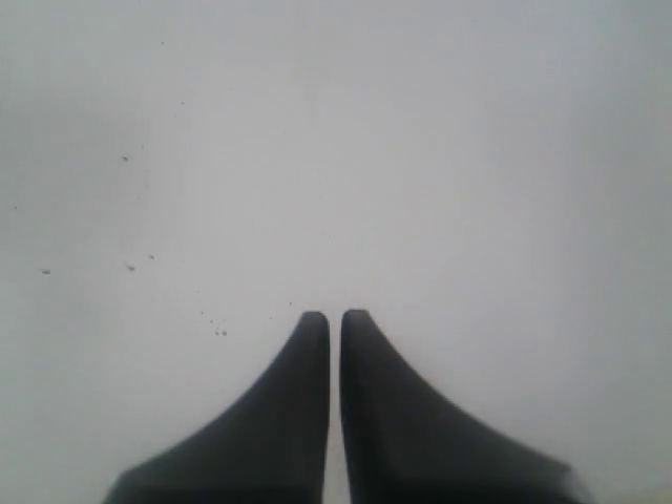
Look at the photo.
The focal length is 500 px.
### Depth-wise, the spot at pixel (366, 356) or the spot at pixel (377, 449): which comes first?
spot at pixel (377, 449)

### Depth-wise, the spot at pixel (312, 470) or the spot at pixel (306, 355): which comes first?
spot at pixel (312, 470)

### Looking at this photo, what's the depth of the spot at pixel (265, 402)? Answer in inches. Just the number.
2.9

### Let me know the depth of the spot at pixel (221, 433). Answer in inches. Just the number.
2.5

### what's the real distance the spot at pixel (265, 402) to the spot at pixel (366, 356)
Answer in inches. Just the number.
1.0

### How far apart, point to point, are the spot at pixel (312, 470) and the spot at pixel (306, 355)? Answer in inches. Just the number.
1.5

### Checking: how far is the spot at pixel (377, 449) from the spot at pixel (441, 436)? Answer in inches. Just the number.
0.4

### Camera-to-spot at pixel (441, 436) range? Answer in inches. Just the number.
2.6

